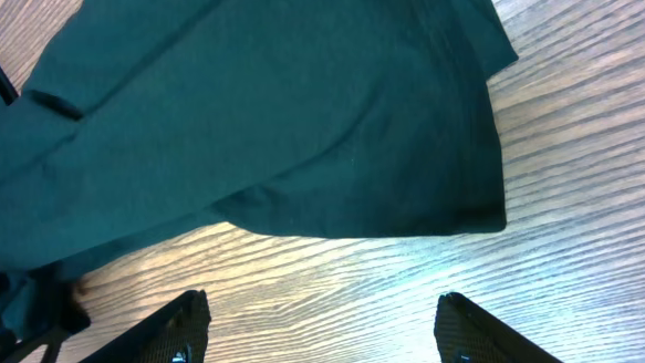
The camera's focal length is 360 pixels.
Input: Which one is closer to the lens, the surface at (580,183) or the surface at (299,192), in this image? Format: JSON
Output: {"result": "surface at (580,183)"}
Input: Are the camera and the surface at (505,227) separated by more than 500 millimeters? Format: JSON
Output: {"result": false}
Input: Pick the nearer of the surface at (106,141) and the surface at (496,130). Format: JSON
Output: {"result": "surface at (496,130)"}
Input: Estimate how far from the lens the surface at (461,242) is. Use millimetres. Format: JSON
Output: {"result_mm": 209}
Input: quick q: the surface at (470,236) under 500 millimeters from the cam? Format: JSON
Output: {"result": true}
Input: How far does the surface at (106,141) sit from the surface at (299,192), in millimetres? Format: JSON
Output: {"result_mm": 146}
